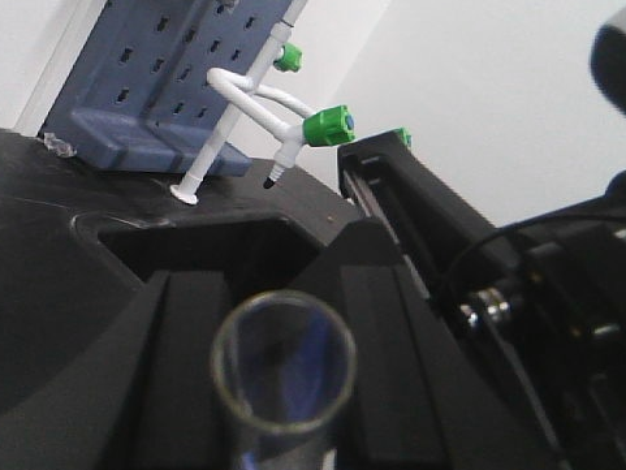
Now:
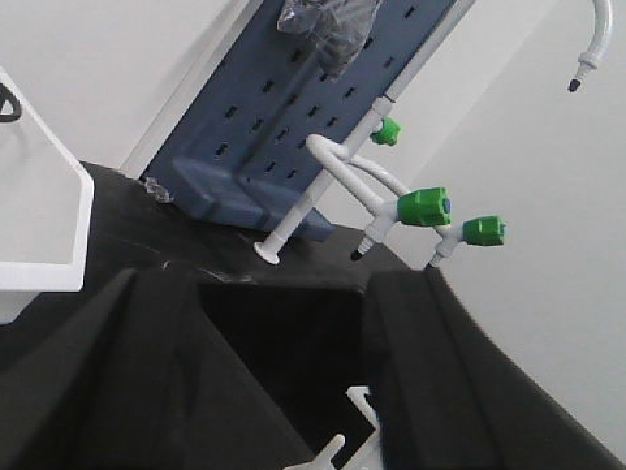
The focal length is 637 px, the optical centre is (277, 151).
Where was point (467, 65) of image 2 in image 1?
out of view
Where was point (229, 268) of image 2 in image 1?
[145, 214]
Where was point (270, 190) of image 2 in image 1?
[181, 132]
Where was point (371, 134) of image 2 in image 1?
[274, 62]
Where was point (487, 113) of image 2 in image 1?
[390, 31]
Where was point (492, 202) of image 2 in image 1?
[403, 117]
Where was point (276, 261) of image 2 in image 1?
[195, 200]
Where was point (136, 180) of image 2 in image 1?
[33, 137]
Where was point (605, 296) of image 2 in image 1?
[513, 191]
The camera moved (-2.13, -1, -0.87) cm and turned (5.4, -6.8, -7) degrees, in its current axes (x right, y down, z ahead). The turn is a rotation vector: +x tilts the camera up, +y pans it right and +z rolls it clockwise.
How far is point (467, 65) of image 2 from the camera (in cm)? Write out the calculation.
In image 1: out of view, so can't triangulate
Depth by eye ≈ 135.5 cm
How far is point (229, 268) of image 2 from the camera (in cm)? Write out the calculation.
In image 1: (145, 214)
Lens distortion: small
With the camera's turn undone = (145, 214) rotated by (-5.4, 6.8, 7) degrees = (211, 262)
Shift in x = 211 − 229 = -18 px
Pixels from centre = 211 − 277 = -66 px
Depth = (focal length × move right − pixels from centre × move ahead) ÷ shift = (637 × (-2.13) − (-66) × (-0.87)) ÷ (-18) = (-1356.81 − 57.42) ÷ (-18) = -1414.23 ÷ (-18) = 78.6 cm
